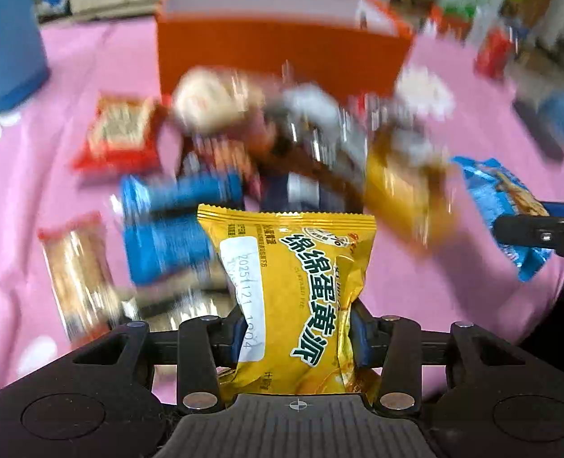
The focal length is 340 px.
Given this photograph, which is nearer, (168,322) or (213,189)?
(168,322)

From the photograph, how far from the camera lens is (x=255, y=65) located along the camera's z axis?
32.4 cm

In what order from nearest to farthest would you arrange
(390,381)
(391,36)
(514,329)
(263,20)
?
(390,381) < (514,329) < (263,20) < (391,36)

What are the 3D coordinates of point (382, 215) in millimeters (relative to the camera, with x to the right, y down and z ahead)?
(85, -11, 275)

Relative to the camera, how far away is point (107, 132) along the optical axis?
0.866 ft

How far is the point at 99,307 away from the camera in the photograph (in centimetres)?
19.1

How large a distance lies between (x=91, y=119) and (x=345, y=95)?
300mm

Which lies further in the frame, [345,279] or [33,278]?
[33,278]

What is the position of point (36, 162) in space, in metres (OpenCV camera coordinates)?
(-0.255, -0.067, 0.272)

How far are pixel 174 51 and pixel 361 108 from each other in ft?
0.691

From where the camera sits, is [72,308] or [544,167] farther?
[544,167]

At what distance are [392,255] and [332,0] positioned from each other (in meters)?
0.394

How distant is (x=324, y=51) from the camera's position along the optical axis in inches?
12.72

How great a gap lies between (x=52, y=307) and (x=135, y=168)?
0.144m

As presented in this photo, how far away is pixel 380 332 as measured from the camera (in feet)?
0.336

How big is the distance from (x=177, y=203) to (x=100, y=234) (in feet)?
0.246

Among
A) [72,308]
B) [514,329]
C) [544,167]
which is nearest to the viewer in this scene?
[72,308]

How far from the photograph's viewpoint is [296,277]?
128mm

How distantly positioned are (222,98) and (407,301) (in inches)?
8.82

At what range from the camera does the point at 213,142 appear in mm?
265

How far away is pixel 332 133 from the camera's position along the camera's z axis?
0.241 meters

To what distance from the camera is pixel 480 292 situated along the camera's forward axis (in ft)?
0.848

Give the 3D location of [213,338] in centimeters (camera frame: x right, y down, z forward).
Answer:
(-2.1, 3.4, 9.9)
